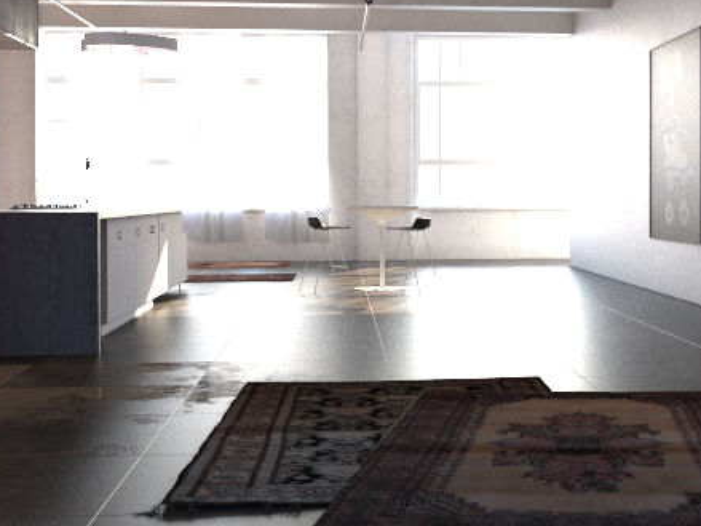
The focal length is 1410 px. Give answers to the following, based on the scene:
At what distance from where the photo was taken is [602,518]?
14.8 feet

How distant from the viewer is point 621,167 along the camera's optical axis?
56.5ft

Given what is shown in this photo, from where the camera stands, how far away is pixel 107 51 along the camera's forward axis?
1597cm

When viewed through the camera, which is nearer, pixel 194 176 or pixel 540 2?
pixel 540 2

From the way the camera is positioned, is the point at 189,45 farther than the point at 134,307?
Yes

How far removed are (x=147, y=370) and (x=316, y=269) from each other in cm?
1190

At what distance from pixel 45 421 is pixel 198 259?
16647mm

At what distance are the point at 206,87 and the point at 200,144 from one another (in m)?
0.95

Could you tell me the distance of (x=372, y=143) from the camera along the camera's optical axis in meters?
23.4

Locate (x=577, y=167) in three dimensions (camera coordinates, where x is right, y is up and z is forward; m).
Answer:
(3.32, 1.41, 20.53)

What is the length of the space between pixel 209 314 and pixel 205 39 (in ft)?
36.7

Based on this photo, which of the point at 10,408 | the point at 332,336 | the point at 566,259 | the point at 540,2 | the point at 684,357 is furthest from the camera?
the point at 566,259

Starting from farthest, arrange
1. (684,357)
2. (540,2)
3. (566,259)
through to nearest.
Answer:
(566,259), (540,2), (684,357)

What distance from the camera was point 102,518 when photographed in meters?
4.83

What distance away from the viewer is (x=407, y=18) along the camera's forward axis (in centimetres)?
2066

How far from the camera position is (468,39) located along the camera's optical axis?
23.7 meters

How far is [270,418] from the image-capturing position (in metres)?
6.75

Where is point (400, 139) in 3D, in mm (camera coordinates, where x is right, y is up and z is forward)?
(822, 2039, 23475)

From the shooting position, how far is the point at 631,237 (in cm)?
1668

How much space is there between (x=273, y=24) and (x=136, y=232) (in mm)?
8797

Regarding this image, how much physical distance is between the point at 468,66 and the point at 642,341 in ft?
46.4

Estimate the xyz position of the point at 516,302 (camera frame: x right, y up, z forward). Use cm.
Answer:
(164, -40, 1393)
